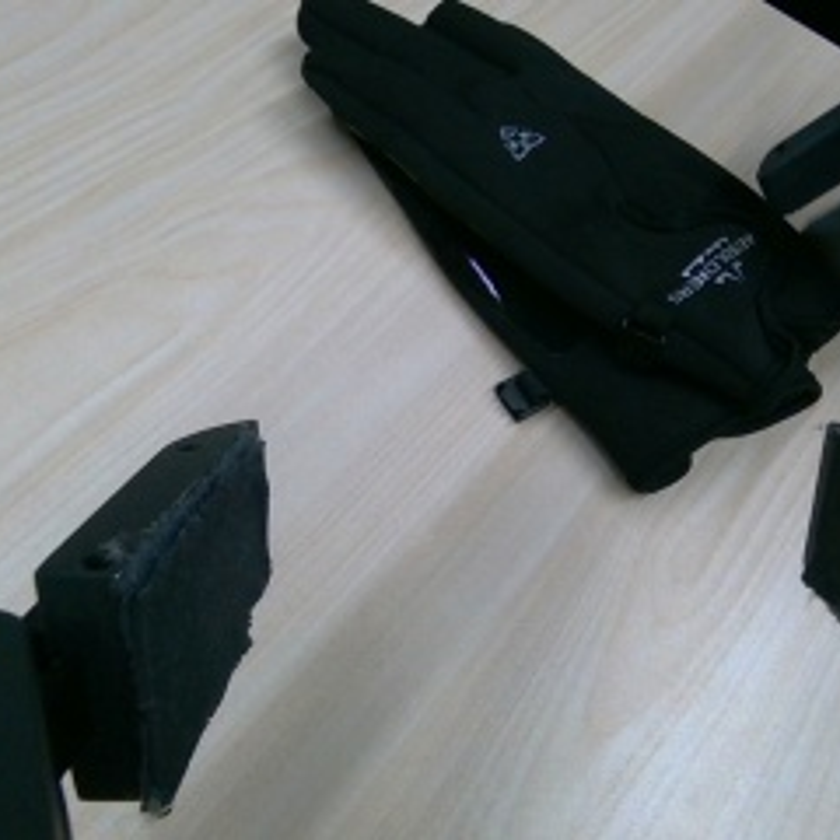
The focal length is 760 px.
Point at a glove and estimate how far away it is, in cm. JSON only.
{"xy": [617, 225], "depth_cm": 26.2}
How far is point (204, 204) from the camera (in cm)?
24.8
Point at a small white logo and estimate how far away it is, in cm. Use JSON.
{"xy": [519, 138], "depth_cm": 27.6}
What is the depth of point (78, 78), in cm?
26.5
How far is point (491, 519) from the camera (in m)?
0.214
